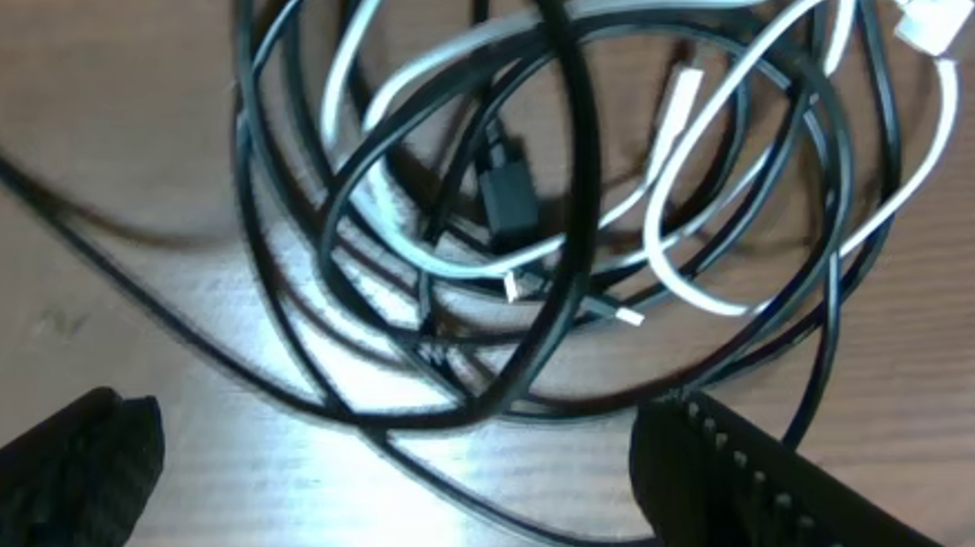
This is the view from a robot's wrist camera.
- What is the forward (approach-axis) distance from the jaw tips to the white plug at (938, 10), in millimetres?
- 95 mm.
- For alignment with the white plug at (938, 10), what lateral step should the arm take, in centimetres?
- 12.5 cm to the right.
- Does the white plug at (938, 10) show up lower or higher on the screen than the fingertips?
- Higher.
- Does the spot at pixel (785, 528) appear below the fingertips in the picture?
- Yes.
